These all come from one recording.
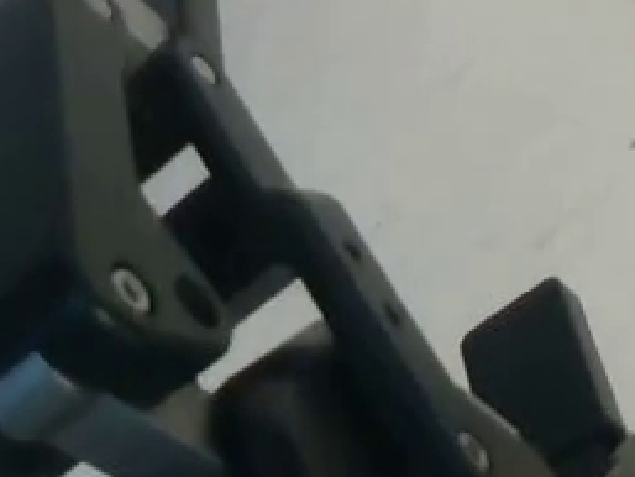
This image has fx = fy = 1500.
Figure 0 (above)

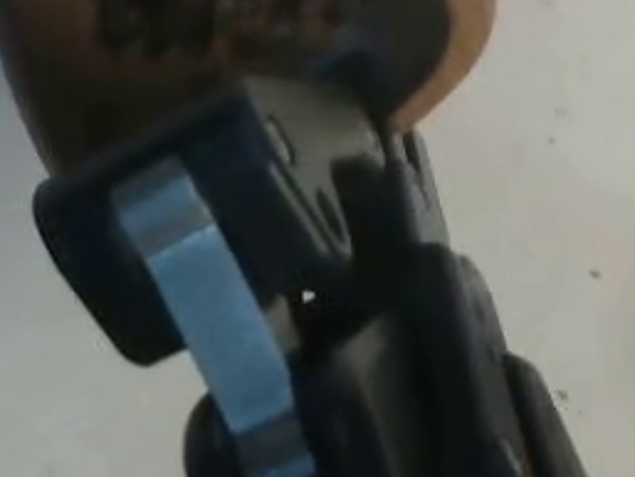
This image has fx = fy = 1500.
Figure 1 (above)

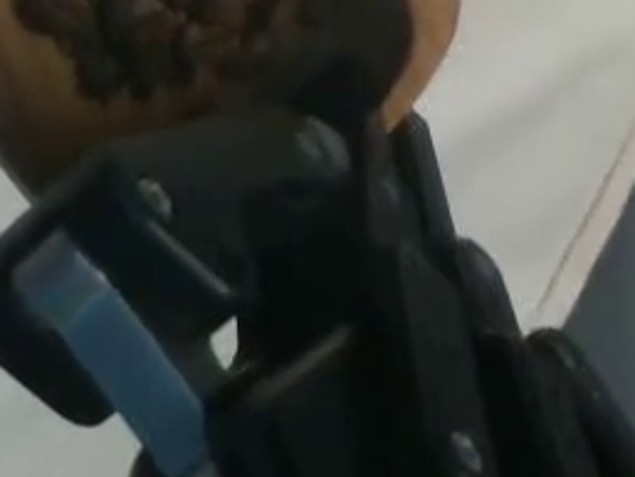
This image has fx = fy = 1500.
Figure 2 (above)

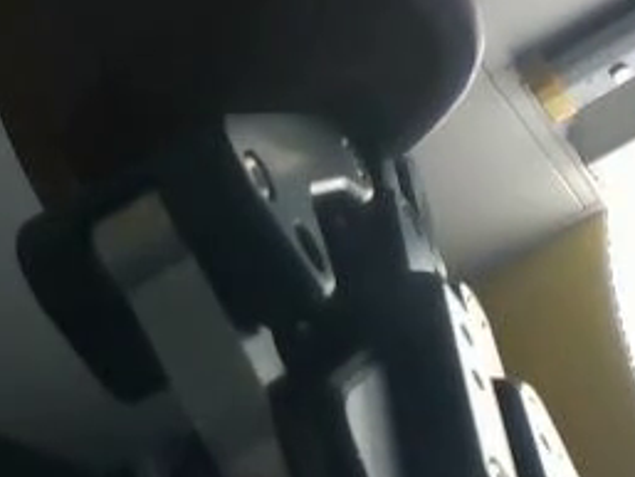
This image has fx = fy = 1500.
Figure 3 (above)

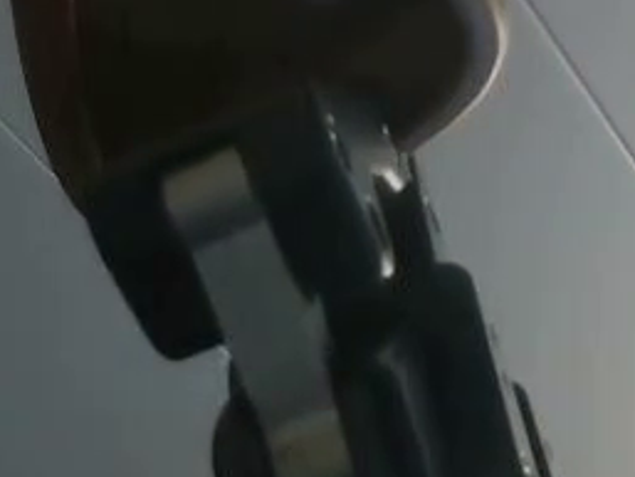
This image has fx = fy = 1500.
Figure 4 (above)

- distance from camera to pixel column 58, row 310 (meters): 1.180
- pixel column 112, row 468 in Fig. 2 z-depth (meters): 0.559
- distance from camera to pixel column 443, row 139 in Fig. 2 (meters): 0.543
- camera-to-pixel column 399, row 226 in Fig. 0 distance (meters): 0.438
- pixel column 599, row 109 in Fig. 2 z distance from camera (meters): 0.574
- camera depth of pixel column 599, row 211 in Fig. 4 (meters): 1.087
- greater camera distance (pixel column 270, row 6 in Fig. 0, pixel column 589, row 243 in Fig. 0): pixel column 589, row 243 in Fig. 0
